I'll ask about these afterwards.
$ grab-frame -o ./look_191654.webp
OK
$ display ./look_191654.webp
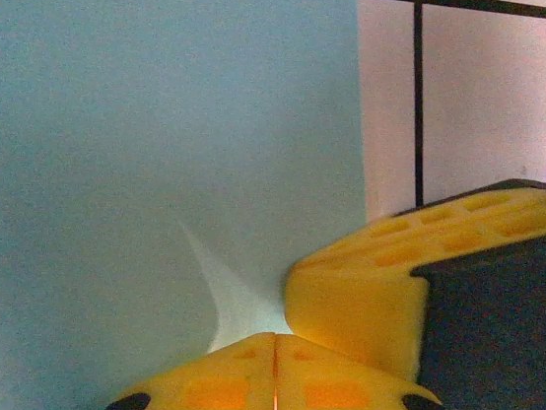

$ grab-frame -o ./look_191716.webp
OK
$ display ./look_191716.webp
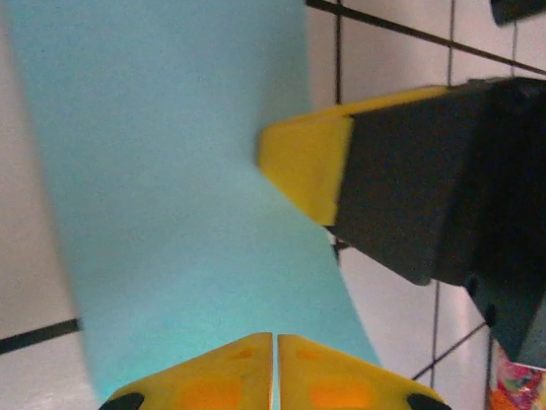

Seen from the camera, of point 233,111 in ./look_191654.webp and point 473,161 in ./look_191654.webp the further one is point 473,161 in ./look_191654.webp.
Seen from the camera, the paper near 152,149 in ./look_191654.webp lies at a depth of 0.080 meters.
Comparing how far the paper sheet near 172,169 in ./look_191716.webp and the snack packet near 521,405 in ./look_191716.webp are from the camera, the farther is the snack packet.
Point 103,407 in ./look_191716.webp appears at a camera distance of 0.060 meters.
